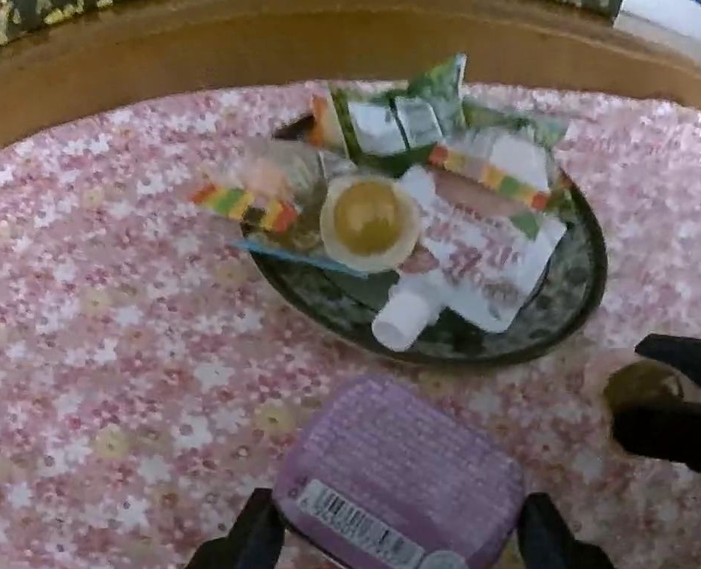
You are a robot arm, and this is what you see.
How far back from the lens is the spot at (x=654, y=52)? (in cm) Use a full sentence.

The distance between the camera and the spot at (x=654, y=52) comes out to 27.7 centimeters.

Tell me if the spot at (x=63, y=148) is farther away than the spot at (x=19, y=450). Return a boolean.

true

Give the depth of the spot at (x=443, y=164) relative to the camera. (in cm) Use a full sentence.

The picture puts the spot at (x=443, y=164) at a depth of 18.9 centimeters.

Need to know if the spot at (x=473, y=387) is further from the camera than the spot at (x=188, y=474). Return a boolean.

true

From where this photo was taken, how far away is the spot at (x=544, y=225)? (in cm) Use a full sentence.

From the lens, the spot at (x=544, y=225) is about 18.8 centimeters away.

